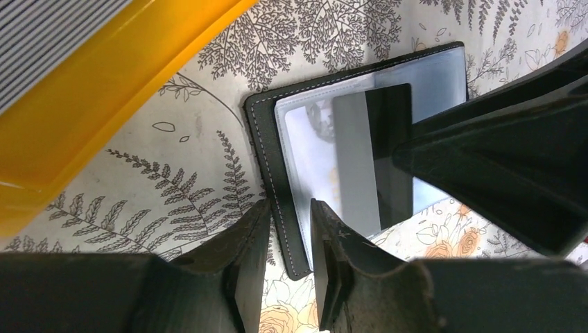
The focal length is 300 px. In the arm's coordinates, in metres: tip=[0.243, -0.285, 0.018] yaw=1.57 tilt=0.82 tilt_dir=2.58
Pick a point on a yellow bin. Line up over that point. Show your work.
Yellow bin: at (59, 123)
Going straight down, the gripper lands at: (289, 206)
Offset right in the image ≈ -0.083 m
Offset up in the image ≈ 0.045 m
Image right, in the arm's axes = (cos(yaw), sin(yaw)) = (cos(1.57), sin(1.57)) = (0.001, 1.000)
Image up, in the arm's axes = (-sin(yaw), cos(yaw)) = (-1.000, 0.001)
Move = offset right * image right + offset up * image up = -0.083 * (0.001, 1.000) + 0.045 * (-1.000, 0.001) = (-0.045, -0.083) m
Target = tip + move = (0.243, -0.285) + (-0.045, -0.083) = (0.198, -0.368) m
Length of the move = sqrt((-0.045)^2 + (-0.083)^2) = 0.094 m
Already lined up (within 0.02 m)? 0.094 >= 0.02, so no
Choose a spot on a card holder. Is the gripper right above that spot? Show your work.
Card holder: at (292, 96)
Going straight down, the gripper lands at: (289, 206)
Offset right in the image ≈ 0.003 m
Offset up in the image ≈ 0.054 m
Image right, in the arm's axes = (cos(yaw), sin(yaw)) = (cos(1.57), sin(1.57)) = (0.001, 1.000)
Image up, in the arm's axes = (-sin(yaw), cos(yaw)) = (-1.000, 0.001)
Move = offset right * image right + offset up * image up = 0.003 * (0.001, 1.000) + 0.054 * (-1.000, 0.001) = (-0.054, 0.003) m
Target = tip + move = (0.243, -0.285) + (-0.054, 0.003) = (0.189, -0.282) m
Length of the move = sqrt((-0.054)^2 + 0.003^2) = 0.054 m
Lined up (within 0.02 m)? 0.054 >= 0.02, so no
